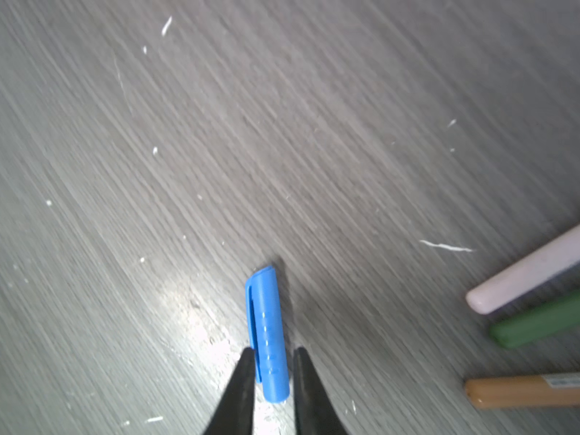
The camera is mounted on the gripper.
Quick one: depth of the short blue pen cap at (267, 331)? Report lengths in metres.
about 0.114 m
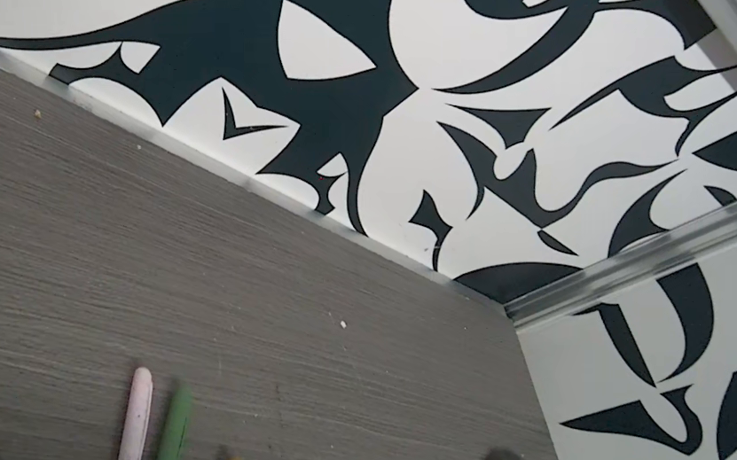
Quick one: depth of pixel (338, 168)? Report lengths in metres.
about 0.674 m
